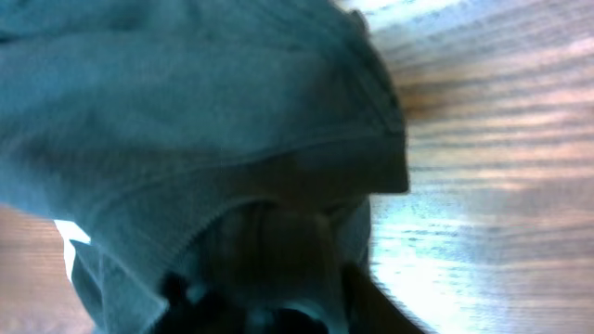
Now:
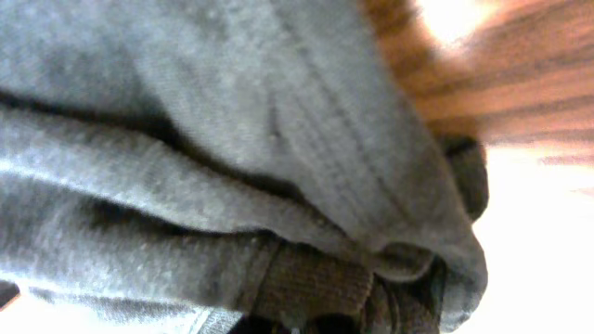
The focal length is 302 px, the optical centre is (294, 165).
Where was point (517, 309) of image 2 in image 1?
out of view
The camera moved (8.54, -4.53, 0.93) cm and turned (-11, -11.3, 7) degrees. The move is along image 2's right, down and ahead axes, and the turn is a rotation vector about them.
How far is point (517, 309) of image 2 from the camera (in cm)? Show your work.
In image 1: out of view, so can't triangulate
Depth ≈ 9.0 cm
